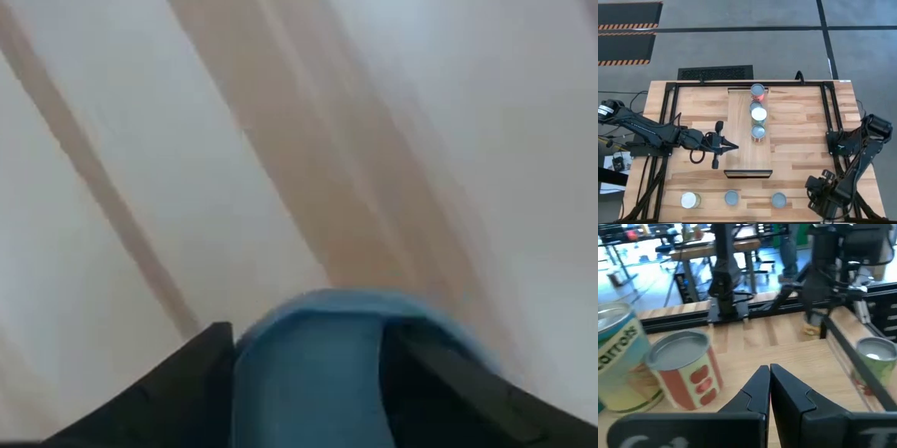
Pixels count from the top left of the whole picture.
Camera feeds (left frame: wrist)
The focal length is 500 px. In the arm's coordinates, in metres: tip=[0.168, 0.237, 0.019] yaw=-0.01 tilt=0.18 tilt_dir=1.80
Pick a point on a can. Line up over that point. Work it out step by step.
Can: at (324, 396)
Spot straight below the gripper: (309, 345)
Gap right in the image ≈ 0.003 m
Gap up in the image ≈ -0.010 m
Image right, in the arm's axes = (cos(yaw), sin(yaw)) = (cos(-0.01), sin(-0.01)) = (1.000, -0.010)
Image up, in the arm's axes = (-sin(yaw), cos(yaw)) = (0.010, 1.000)
Move = gap right × image right + gap up × image up = 0.003 × (1.000, -0.010) + (-0.010) × (0.010, 1.000) = (0.003, -0.010) m
Goal = tip + move = (0.168, 0.237) + (0.003, -0.010) = (0.171, 0.227) m
Distance to move = √(0.003² + (-0.010)²) = 0.010 m
Already lined up (within 0.02 m)? 0.010 < 0.02, so yes
